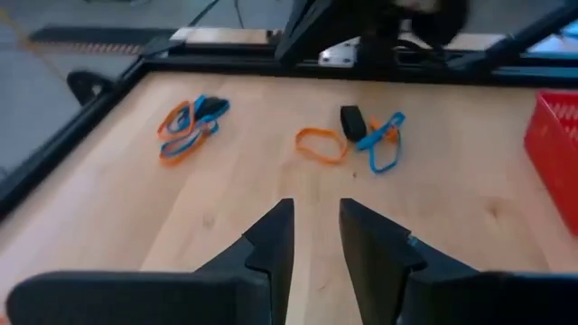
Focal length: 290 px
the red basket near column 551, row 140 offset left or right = 9.2 in right
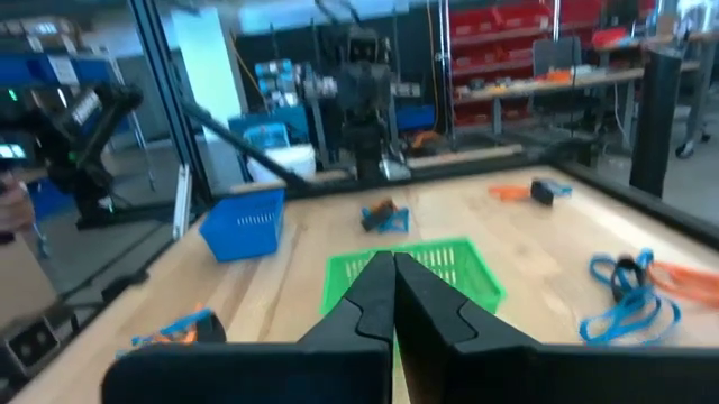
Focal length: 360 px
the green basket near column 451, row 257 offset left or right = 3.3 in right
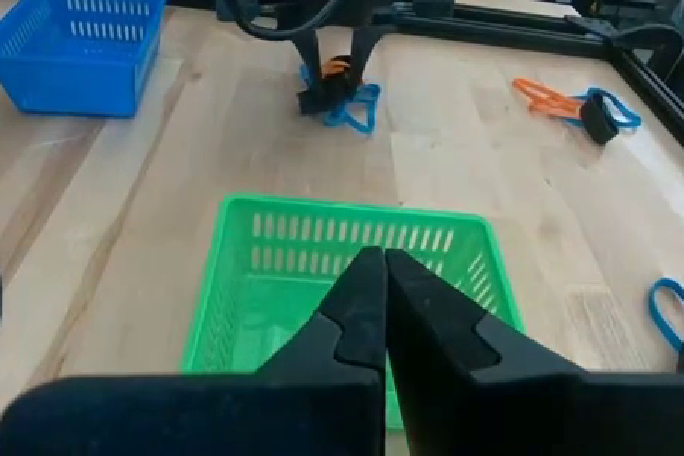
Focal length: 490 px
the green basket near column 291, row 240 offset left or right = 1.5 in left
